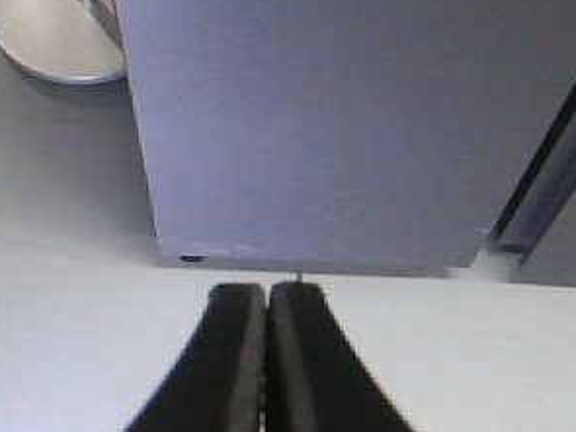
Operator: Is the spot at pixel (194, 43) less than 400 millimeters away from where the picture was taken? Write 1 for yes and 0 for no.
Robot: 0
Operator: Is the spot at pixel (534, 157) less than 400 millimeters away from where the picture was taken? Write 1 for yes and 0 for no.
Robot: 0
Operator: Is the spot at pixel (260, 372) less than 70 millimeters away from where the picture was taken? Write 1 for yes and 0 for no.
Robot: 0
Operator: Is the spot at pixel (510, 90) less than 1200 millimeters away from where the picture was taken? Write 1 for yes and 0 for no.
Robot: 1
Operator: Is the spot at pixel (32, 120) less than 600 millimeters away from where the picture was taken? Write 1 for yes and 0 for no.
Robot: 0
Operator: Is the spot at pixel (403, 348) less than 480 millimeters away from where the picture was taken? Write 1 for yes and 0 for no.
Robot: 0
